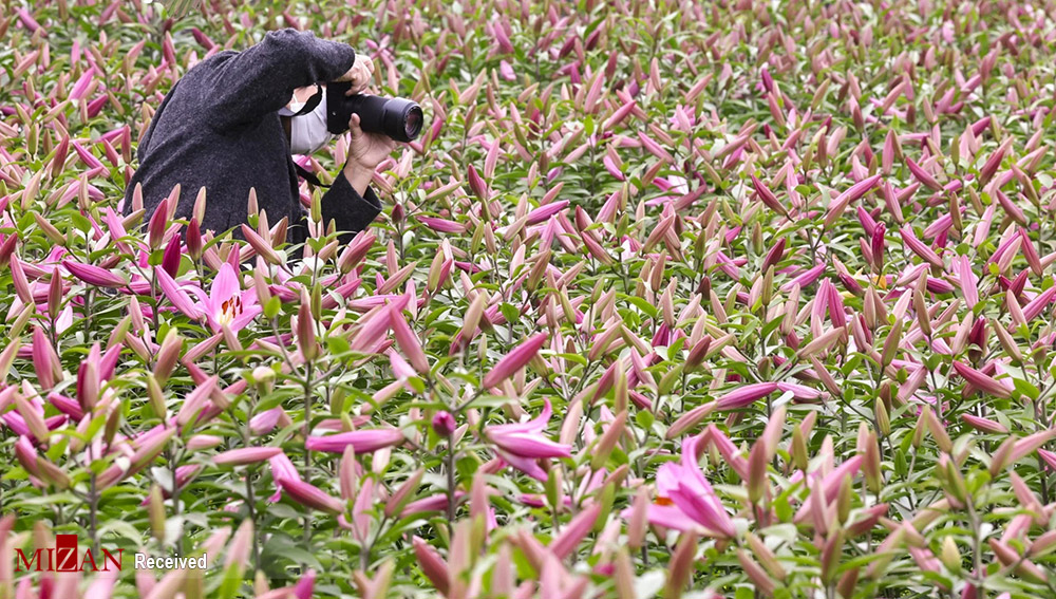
The pink lily flower at (687, 498) is at a depth of 242 cm.
From the look of it, the black dslr camera at (372, 113) is 366 cm from the camera.
The distance from the camera to the white face mask at (307, 128) is 375 cm.
